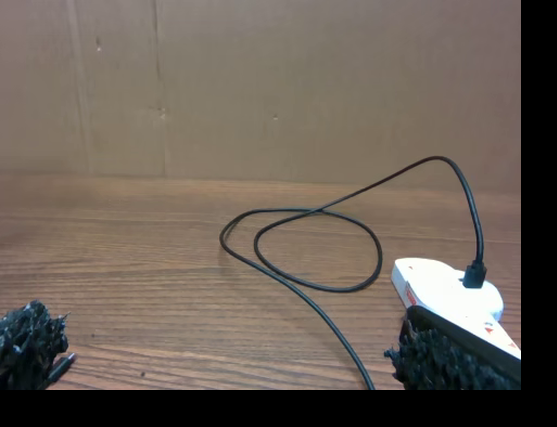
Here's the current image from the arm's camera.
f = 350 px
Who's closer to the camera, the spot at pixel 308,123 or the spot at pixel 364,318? It's the spot at pixel 364,318.
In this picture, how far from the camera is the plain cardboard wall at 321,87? 566 millimeters from the camera.
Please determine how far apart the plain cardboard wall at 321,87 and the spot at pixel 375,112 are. It comes to 96 millimeters.
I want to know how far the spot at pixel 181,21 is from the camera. The depth is 526 millimeters.
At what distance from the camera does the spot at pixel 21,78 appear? Roughly 560 millimeters.
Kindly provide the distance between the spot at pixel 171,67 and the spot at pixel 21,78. It's about 263 millimeters.
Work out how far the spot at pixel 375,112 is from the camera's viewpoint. The depth is 581 millimeters.
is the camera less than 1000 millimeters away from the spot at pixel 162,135 yes
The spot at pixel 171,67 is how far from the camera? The depth is 554 millimeters.
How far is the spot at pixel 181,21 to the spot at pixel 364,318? approx 476 millimeters
